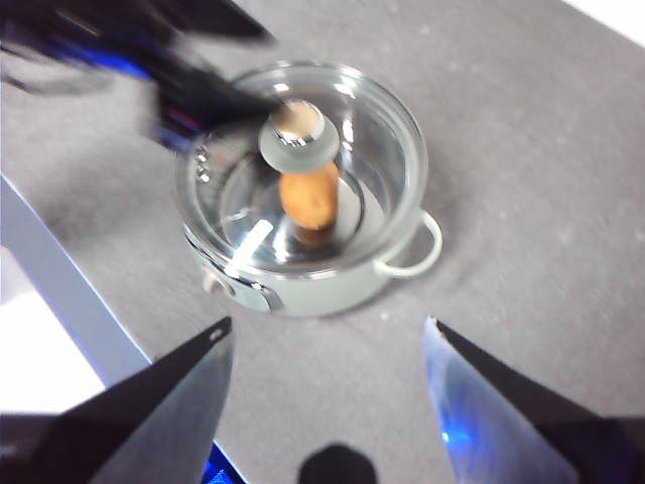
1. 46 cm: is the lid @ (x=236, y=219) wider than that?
No.
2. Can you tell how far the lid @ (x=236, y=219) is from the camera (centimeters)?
Approximately 52.0 cm.
